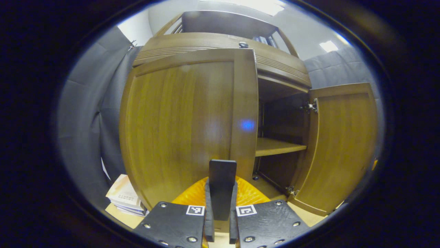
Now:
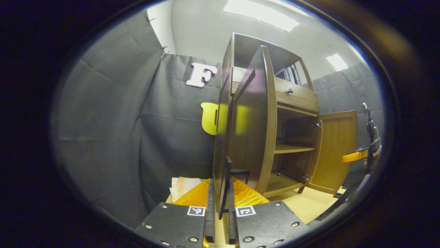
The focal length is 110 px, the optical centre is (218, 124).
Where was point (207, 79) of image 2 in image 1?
hidden
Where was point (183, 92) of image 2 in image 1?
hidden
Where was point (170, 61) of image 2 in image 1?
[134, 53]
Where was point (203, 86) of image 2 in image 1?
hidden
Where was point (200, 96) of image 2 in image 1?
hidden
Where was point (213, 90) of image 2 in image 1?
hidden
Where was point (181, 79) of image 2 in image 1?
hidden
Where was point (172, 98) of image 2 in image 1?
hidden
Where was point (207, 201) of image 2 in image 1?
on the gripper
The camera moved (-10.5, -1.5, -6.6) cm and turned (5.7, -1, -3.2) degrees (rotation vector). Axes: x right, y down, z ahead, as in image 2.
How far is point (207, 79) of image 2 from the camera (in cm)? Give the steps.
Same point in image 1: hidden, so can't triangulate
Estimated depth: about 36.3 cm
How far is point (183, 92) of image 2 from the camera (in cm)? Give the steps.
Same point in image 1: hidden, so can't triangulate
Estimated depth: about 34.5 cm
